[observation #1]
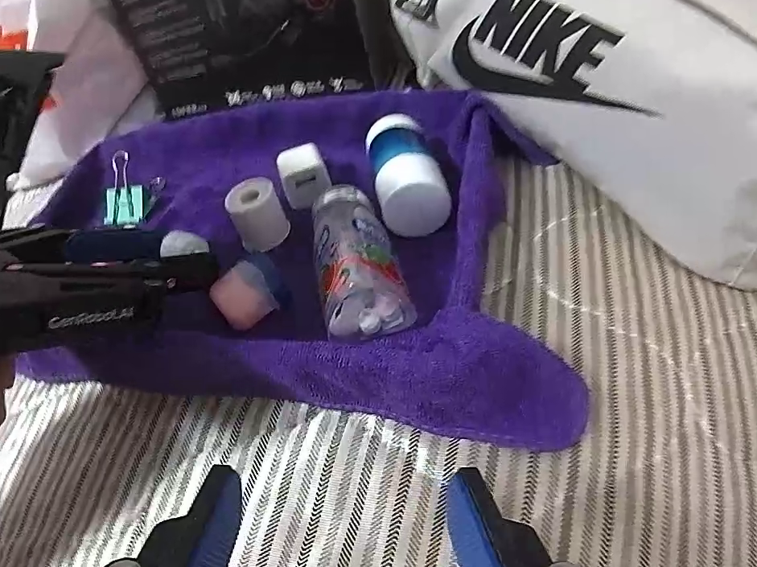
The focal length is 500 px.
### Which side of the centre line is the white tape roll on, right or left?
left

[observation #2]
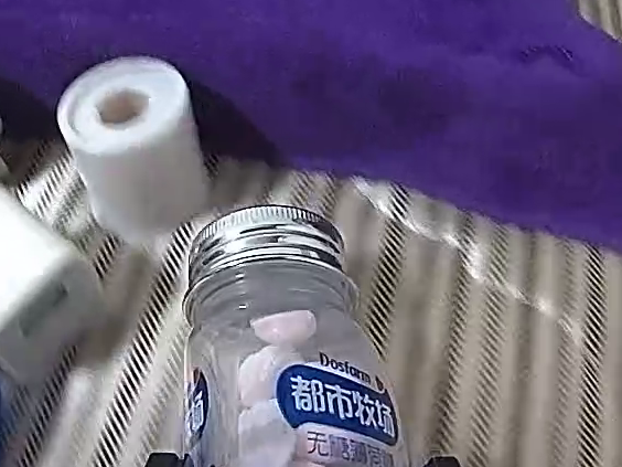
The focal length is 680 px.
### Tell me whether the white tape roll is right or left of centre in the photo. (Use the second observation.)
left

